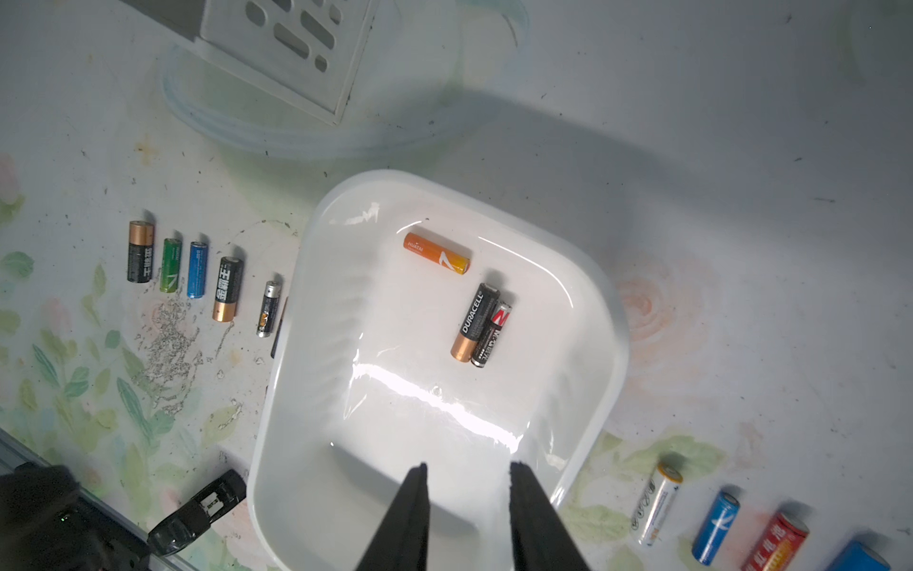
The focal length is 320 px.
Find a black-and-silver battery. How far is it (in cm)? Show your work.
Position in the image: (274, 290)
Opposite edges: (264, 336), (275, 281)
Size in the image = sqrt((275 - 264)**2 + (336 - 281)**2) = 56 px
True size ~ 4.4 cm
Depth = focal length * true size / size in the image = 320 * 4.4 / 56 = 25.1 cm
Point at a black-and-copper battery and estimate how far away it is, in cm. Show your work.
Position in the image: (229, 266)
Opposite edges: (222, 321), (232, 257)
Size in the image = sqrt((232 - 222)**2 + (321 - 257)**2) = 65 px
True size ~ 5.1 cm
Depth = focal length * true size / size in the image = 320 * 5.1 / 65 = 25.1 cm
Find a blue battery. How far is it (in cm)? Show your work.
Position in the image: (198, 248)
Opposite edges: (194, 298), (199, 241)
Size in the image = sqrt((199 - 194)**2 + (298 - 241)**2) = 57 px
True size ~ 4.6 cm
Depth = focal length * true size / size in the image = 320 * 4.6 / 57 = 25.8 cm
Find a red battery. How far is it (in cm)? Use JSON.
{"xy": [781, 540], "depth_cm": 18.2}
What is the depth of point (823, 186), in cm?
16.1
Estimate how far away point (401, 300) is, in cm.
22.7
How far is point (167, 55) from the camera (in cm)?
25.1
